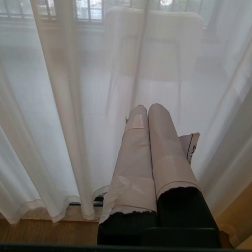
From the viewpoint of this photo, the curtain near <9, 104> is 698 mm away.
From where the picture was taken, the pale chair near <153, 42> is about 543 mm away.
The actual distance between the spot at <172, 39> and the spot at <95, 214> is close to 879 mm.
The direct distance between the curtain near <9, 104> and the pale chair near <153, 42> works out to 473 mm.
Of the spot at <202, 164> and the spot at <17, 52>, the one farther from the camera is the spot at <202, 164>.
